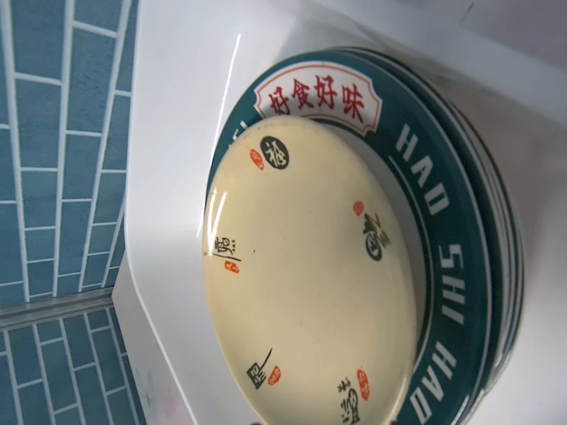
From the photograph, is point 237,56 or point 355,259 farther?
point 237,56

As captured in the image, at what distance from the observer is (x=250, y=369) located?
18.8 centimetres

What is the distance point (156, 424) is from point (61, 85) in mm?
504

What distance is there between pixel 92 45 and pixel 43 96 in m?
0.075

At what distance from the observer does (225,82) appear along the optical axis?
0.271 metres

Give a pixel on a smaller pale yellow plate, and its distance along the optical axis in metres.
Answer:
(310, 292), 0.155 metres

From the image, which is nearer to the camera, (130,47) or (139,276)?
(139,276)

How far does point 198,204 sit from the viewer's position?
1.049ft

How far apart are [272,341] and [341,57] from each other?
135mm

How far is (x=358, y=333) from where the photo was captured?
0.405 feet

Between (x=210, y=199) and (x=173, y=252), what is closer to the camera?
(x=210, y=199)

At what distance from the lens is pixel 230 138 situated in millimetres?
208

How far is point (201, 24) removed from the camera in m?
0.243

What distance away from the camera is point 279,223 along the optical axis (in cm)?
17.0

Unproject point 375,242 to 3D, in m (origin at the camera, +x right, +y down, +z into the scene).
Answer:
(0.033, 0.010, 0.112)

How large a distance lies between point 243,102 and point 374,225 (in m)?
0.119

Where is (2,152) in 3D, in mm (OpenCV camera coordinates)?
(-307, -59, 408)

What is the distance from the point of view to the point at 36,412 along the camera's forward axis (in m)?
0.600
